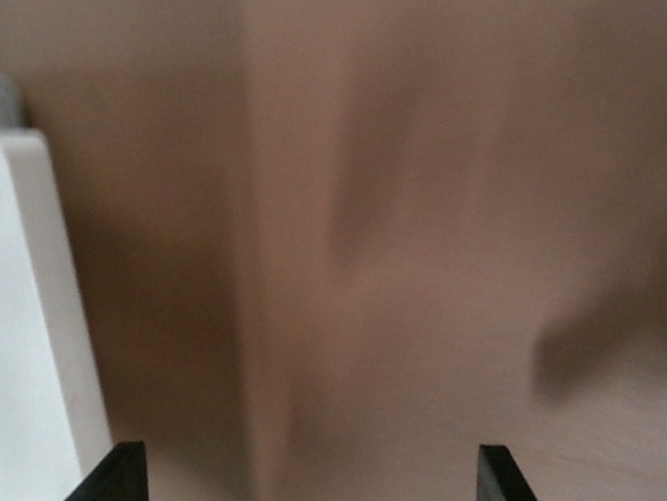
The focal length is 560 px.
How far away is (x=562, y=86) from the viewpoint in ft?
0.463

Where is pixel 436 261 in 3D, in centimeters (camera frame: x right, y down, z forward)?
(3.3, 0.4, 17.8)

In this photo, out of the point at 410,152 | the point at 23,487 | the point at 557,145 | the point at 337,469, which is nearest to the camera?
the point at 557,145

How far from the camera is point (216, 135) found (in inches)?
9.05

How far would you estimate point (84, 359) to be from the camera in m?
0.177

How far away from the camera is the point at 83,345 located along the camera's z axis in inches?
6.95

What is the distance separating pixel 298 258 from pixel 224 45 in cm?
8.5

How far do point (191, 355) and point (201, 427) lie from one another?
0.139 ft

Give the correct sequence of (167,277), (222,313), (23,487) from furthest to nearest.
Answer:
(23,487), (167,277), (222,313)

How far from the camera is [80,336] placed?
6.89 inches

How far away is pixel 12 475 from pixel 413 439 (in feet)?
0.781

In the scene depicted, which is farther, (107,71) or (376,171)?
(107,71)

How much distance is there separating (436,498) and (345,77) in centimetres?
15.3

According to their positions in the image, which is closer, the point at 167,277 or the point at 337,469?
the point at 337,469

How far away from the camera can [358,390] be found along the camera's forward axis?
0.703ft

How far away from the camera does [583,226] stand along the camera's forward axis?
5.75 inches

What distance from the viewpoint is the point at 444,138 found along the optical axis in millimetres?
166

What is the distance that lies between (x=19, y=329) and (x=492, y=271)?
0.687ft

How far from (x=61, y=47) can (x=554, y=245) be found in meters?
0.262

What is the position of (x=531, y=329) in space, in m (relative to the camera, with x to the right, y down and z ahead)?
(0.058, 0.023, 0.163)

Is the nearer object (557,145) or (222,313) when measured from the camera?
(557,145)

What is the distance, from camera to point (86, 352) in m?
0.178

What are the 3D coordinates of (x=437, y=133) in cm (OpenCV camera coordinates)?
(3.1, -3.5, 16.7)
